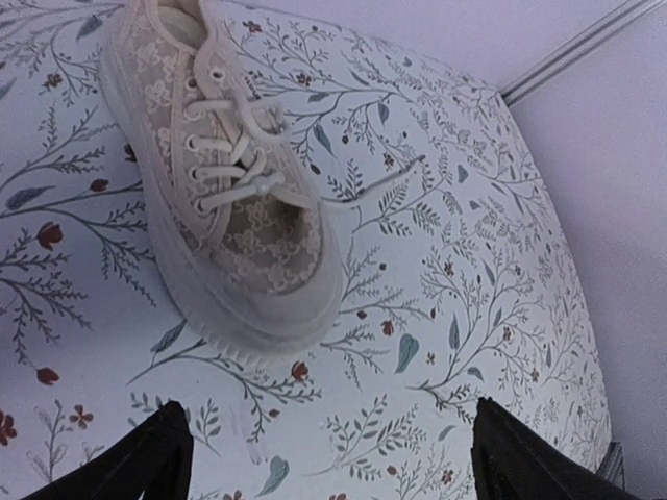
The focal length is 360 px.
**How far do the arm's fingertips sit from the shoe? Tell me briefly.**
That's about 9.3 centimeters.

